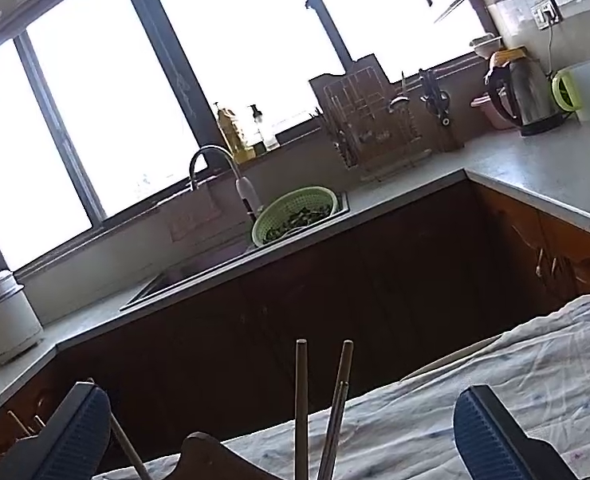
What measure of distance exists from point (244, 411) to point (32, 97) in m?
1.78

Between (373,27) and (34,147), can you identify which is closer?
(373,27)

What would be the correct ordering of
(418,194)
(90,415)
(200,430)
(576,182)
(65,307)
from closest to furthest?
1. (90,415)
2. (576,182)
3. (418,194)
4. (200,430)
5. (65,307)

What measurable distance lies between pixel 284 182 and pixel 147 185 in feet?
2.27

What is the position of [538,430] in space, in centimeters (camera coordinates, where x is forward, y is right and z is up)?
(36.8, 21.4, -16.4)

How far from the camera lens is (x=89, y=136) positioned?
2.13 meters

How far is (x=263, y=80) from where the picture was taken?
201.2 cm

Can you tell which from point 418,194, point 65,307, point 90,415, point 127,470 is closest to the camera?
point 90,415

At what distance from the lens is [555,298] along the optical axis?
91.3 centimetres

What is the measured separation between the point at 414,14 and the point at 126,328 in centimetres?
167.0

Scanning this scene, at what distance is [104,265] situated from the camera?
2055mm

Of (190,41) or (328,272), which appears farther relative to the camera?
(190,41)

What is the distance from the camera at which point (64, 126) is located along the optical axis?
2.13m

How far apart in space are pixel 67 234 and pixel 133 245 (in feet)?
1.58

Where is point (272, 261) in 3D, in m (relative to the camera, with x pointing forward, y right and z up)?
(1.388, -0.064, -0.062)

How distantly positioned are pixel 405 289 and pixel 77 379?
112.6 cm

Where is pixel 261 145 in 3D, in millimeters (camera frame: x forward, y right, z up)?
(1914, -132, 372)

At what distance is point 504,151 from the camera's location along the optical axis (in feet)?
4.15

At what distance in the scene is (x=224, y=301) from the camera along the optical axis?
4.677 feet

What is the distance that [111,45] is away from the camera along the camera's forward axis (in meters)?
2.03

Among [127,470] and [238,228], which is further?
[238,228]

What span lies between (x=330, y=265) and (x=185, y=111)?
1.09m

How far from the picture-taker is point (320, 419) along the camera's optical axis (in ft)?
1.78
